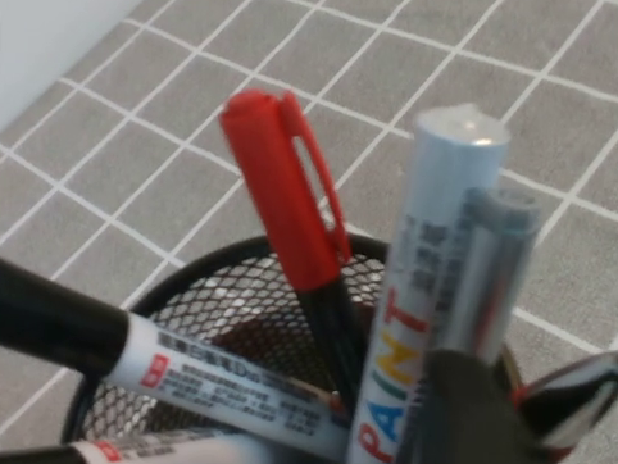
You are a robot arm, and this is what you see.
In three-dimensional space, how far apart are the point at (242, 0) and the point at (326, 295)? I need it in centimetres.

27.3cm

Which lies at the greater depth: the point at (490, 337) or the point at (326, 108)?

the point at (326, 108)

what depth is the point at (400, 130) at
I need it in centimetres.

31.4cm

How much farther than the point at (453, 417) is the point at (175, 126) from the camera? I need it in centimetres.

25.3cm

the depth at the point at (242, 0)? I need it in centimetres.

39.2cm

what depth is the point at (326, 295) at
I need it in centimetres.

15.4cm

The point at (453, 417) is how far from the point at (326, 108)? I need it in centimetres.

24.7cm

